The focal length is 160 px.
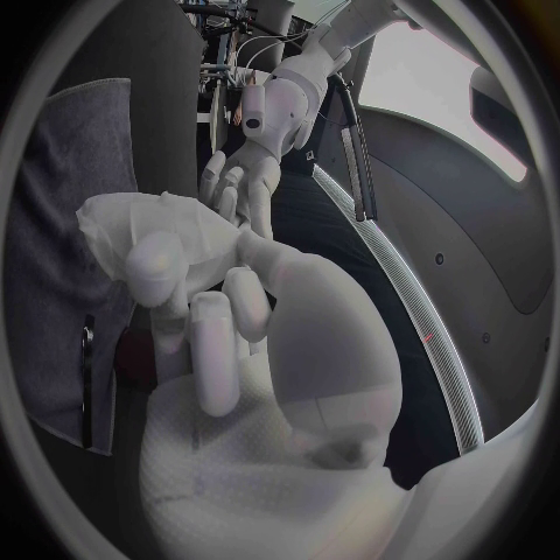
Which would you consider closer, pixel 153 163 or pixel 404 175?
pixel 153 163

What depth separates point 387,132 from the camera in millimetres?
1166

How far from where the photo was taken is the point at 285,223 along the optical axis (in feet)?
5.22

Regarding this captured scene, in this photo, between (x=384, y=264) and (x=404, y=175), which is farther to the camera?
(x=384, y=264)

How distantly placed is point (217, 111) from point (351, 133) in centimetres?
111.5

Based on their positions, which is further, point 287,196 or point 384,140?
point 287,196

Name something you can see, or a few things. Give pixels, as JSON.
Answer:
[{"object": "mask", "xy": [162, 228]}]

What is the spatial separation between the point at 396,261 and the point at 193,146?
1.87 meters

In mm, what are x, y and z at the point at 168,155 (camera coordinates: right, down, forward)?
(-272, -252, 297)

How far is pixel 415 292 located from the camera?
46.78 inches

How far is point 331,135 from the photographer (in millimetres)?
2080

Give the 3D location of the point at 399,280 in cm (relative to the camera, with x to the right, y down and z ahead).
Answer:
(132.2, 0.9, 137.7)

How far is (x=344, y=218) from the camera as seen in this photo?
2030 mm

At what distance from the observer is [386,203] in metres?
1.41

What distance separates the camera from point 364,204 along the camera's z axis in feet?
2.09

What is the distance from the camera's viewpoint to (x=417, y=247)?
1134 mm

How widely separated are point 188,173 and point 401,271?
1873 millimetres

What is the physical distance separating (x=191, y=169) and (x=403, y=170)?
180.1 centimetres
